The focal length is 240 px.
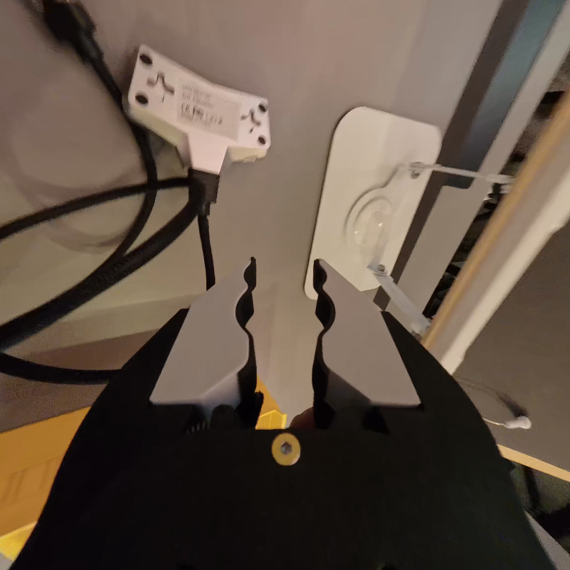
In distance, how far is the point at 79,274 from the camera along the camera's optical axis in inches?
7.89

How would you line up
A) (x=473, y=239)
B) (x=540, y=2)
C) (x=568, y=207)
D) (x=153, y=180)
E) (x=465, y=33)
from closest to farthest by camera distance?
(x=568, y=207)
(x=153, y=180)
(x=465, y=33)
(x=540, y=2)
(x=473, y=239)

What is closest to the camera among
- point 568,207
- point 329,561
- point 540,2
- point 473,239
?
point 329,561

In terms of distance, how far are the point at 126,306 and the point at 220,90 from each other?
20.2cm

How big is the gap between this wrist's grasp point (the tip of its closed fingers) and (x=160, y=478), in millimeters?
121

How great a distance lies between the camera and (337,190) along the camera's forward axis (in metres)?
0.271

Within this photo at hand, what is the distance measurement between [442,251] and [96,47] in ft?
1.675

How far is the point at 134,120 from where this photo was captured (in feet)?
0.498

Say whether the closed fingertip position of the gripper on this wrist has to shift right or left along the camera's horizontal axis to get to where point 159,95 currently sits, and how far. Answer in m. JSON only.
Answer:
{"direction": "left", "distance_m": 0.079}

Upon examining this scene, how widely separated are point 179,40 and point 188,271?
173 mm

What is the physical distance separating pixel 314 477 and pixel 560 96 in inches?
80.02

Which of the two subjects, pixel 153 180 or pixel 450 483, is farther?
pixel 153 180

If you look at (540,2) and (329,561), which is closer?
(329,561)

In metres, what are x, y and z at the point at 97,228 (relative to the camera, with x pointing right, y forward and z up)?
(-0.150, 0.190, 0.045)

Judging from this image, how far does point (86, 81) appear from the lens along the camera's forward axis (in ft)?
0.492

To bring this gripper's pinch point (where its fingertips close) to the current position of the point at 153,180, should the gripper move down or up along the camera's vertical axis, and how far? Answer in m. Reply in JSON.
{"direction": "up", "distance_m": 0.066}

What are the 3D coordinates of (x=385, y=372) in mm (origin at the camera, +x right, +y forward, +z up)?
(30, 70, -26)

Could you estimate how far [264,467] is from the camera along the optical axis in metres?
0.047

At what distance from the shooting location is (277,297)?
0.316 metres

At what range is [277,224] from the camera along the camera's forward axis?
0.262 metres

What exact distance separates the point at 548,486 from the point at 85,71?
8.568m

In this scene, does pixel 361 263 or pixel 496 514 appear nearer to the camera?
pixel 496 514

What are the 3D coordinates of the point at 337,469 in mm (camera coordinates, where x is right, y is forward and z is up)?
(10, 47, -36)

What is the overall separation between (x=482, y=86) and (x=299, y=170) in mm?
265

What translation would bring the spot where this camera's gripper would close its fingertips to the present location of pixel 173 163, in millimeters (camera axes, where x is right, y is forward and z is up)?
(-90, 39, 82)

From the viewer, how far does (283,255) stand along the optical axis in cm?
28.6

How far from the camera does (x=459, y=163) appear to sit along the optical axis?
0.345 meters
